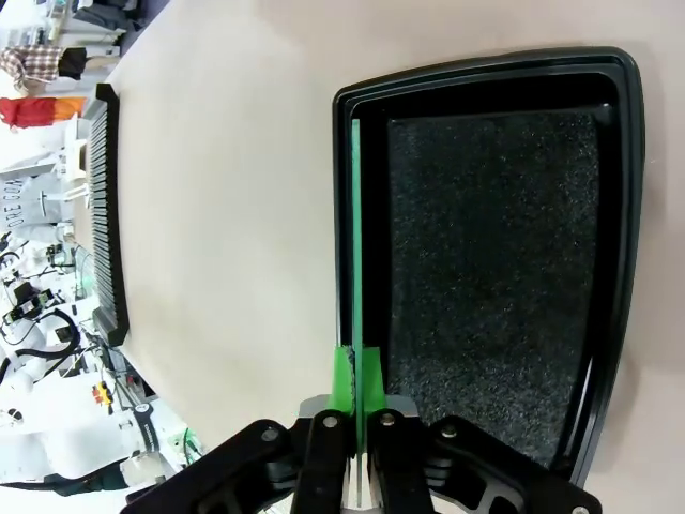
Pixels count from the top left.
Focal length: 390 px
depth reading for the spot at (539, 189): 139 millimetres
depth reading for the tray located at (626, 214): 101 millimetres
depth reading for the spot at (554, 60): 107 millimetres
